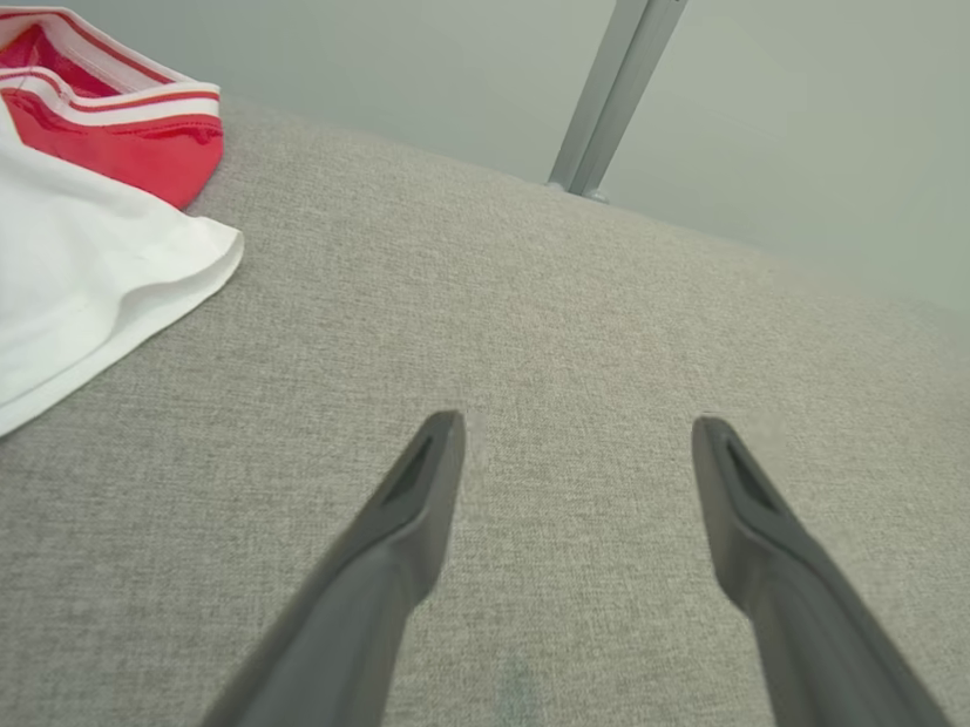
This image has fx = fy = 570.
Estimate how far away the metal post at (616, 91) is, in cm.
62.9
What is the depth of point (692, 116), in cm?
64.0
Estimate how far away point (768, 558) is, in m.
0.074
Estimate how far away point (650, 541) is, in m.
0.189
